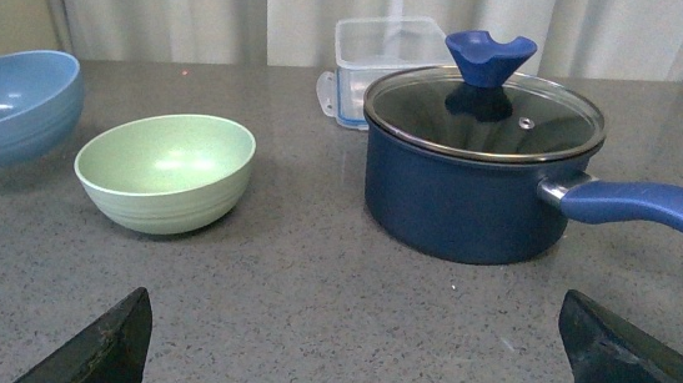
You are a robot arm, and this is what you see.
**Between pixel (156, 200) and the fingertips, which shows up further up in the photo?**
pixel (156, 200)

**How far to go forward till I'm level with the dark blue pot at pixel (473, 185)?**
around 0.202 meters

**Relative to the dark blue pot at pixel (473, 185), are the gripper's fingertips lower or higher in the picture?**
lower

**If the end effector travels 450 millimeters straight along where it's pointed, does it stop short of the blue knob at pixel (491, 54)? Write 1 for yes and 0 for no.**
0

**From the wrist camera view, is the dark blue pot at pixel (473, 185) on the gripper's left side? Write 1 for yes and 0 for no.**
0

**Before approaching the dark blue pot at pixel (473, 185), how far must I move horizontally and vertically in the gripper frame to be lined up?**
right 0.099 meters; down 0.087 meters

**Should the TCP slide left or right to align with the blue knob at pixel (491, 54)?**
right

